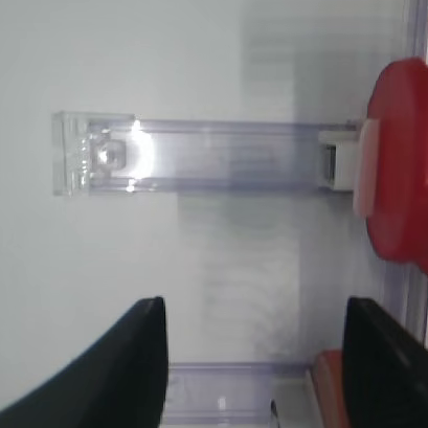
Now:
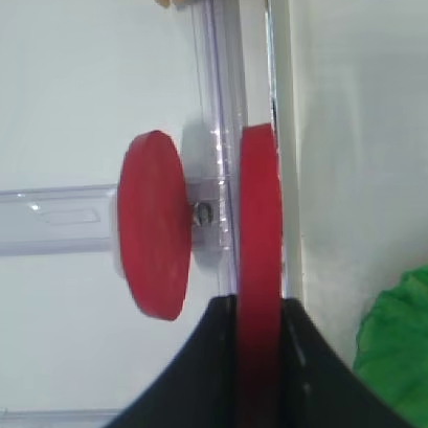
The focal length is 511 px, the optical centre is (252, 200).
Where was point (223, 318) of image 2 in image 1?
on the gripper
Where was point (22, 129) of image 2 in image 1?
[207, 53]
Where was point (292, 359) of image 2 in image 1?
on the gripper
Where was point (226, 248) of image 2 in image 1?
hidden
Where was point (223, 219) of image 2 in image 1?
hidden
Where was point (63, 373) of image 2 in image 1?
[211, 321]
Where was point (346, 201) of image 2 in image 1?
out of view
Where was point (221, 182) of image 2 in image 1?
hidden
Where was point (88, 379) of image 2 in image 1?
[237, 329]
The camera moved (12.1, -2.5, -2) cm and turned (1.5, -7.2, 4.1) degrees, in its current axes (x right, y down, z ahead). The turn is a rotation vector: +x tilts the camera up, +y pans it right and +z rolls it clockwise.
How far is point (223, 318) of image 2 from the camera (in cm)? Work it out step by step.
In image 1: it moves with the camera, so can't triangulate
Depth: about 10.3 cm
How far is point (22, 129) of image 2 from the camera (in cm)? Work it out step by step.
In image 1: (207, 53)
Lens distortion: small
Corrected for the turn = (207, 53) rotated by (-1.5, 7.2, -4.1) degrees = (262, 69)
Disparity in x = 262 - 22 = 240 px
Pixels from centre = 262 - 252 = 10 px
Depth = (focal length * move right - pixels from centre * move ahead) / disparity = (511 * 12.1 - 10 * (-2)) / 240 = (6183.1 - (-20)) / 240 = 6203.1 / 240 = 25.8 cm
